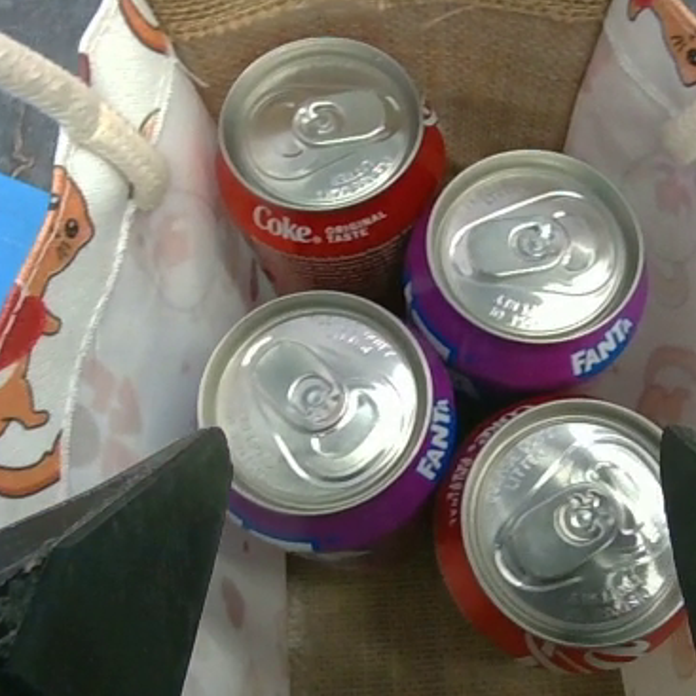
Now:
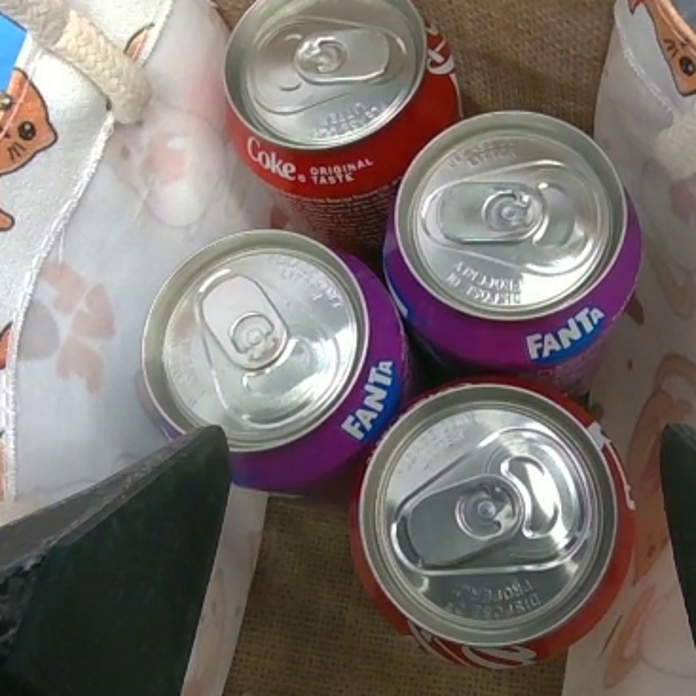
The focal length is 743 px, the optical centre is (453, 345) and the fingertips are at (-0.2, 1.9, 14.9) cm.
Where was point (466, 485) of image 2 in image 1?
[561, 498]
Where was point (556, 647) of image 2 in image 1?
[667, 635]
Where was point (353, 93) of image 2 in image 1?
[358, 152]
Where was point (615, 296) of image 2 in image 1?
[638, 303]
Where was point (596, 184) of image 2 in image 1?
[600, 205]
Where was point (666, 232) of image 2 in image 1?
[652, 230]
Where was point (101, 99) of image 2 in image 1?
[126, 188]
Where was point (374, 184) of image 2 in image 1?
[386, 236]
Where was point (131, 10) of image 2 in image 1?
[141, 97]
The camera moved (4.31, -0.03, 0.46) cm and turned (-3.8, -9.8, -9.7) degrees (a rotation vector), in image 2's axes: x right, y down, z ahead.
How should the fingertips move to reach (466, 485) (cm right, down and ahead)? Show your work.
Match in image 1: (561, 498)
Lens distortion: small
Corrected for the turn = (561, 498) rotated by (3.8, 9.8, 9.7) degrees = (668, 479)
Disparity in x = 668 - 466 = 202 px
Pixels from centre = 668 - 453 = 215 px
Depth = (focal length · move right - pixels from centre · move ahead) / disparity = (743 · 4.31 - 215 · 0.46) / 202 = (3202.33 - 98.9) / 202 = 3103.43 / 202 = 15.4 cm
Right of the camera = (x - centre x) · depth / focal length = (466 - 453) · 15.4 / 743 = 0.3 cm
Down from the camera = (y - centre y) · depth / focal length = (485 - 345) · 15.4 / 743 = 2.9 cm
Offset = (right, down, depth) - fingertips = (0.3, 2.9, 15.4) - (-0.2, 1.9, 14.9) = (0.5, 1.0, 0.5) cm
Would the fingertips close on that exact spot? yes
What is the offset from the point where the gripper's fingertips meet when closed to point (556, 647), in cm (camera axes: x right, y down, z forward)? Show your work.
Match in image 1: (667, 635)
Lens distortion: small
Corrected for the turn = (667, 635) rotated by (3.8, 9.8, 9.7) degrees = (754, 639)
Disparity in x = 754 - 556 = 198 px
Pixels from centre = 754 - 453 = 301 px
Depth = (focal length · move right - pixels from centre · move ahead) / disparity = (743 · 4.31 - 301 · 0.46) / 198 = (3202.33 - 138.46) / 198 = 3063.87 / 198 = 15.5 cm
Right of the camera = (x - centre x) · depth / focal length = (556 - 453) · 15.5 / 743 = 2.1 cm
Down from the camera = (y - centre y) · depth / focal length = (647 - 345) · 15.5 / 743 = 6.3 cm
Offset = (right, down, depth) - fingertips = (2.1, 6.3, 15.5) - (-0.2, 1.9, 14.9) = (2.3, 4.4, 0.6) cm
Would the fingertips close on that exact spot? no
